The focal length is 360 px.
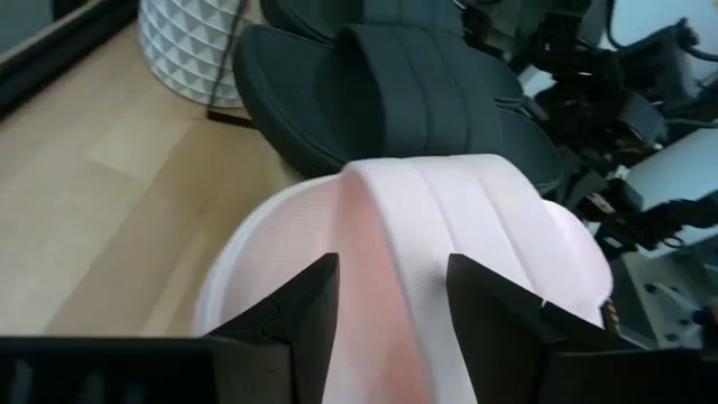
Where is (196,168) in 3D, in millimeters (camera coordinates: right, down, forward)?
(-151, -35, 330)

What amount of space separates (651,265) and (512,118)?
130.83 inches

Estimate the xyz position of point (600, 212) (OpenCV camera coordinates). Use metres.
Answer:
(0.273, 0.006, 0.412)

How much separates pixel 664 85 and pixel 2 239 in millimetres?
569

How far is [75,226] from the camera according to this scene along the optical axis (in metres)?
0.253

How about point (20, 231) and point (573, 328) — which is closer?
point (573, 328)

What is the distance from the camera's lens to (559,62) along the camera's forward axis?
16.87 inches

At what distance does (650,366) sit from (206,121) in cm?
39.2

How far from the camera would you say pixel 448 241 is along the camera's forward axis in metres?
0.119

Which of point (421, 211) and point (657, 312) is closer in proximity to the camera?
point (421, 211)

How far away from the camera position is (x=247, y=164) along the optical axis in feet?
1.191

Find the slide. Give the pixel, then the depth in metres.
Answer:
[449, 213], 0.125 metres

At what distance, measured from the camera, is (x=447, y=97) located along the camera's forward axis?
0.616ft

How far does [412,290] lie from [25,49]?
1.222ft

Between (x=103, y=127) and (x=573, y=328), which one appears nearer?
(x=573, y=328)

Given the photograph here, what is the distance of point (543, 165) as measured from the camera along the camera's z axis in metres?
0.268

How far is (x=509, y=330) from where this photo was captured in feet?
0.213

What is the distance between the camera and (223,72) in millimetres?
347
